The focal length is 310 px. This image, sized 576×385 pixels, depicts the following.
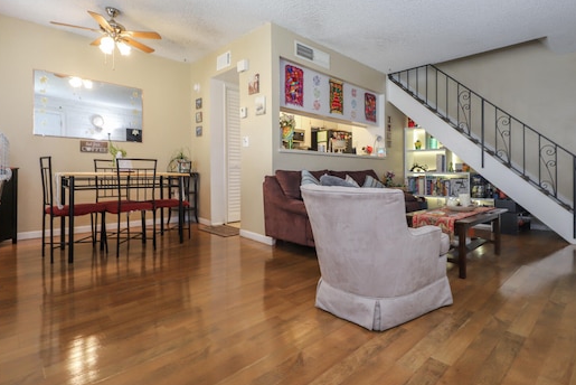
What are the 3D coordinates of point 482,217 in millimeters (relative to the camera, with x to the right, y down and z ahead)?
(1943, 247, 2944)

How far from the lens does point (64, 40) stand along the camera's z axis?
4538 mm

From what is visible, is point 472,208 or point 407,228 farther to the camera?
point 472,208

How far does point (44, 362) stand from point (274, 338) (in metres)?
1.12

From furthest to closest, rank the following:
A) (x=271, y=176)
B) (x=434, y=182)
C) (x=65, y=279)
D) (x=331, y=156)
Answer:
(x=434, y=182), (x=331, y=156), (x=271, y=176), (x=65, y=279)

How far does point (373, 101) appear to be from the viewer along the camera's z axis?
573cm

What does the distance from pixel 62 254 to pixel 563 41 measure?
23.7 feet

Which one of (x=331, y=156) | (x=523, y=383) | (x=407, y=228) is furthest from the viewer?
(x=331, y=156)

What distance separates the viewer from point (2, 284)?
2.64 meters

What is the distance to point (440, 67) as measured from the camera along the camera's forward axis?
19.5 feet

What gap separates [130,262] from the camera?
3.27 m

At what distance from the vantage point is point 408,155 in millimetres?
6370

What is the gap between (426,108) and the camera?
532cm

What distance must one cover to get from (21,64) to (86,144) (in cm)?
124

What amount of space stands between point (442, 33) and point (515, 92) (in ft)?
6.74

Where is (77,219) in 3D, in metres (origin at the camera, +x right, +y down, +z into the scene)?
(-3.12, 0.40, 4.80)

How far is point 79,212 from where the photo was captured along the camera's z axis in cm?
334

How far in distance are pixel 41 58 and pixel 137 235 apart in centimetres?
276

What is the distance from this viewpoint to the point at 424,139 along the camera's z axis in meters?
6.20

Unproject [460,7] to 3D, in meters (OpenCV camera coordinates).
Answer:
(2.07, -2.22, 3.48)

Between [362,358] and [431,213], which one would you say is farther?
[431,213]

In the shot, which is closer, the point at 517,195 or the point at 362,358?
the point at 362,358

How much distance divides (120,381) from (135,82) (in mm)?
4879
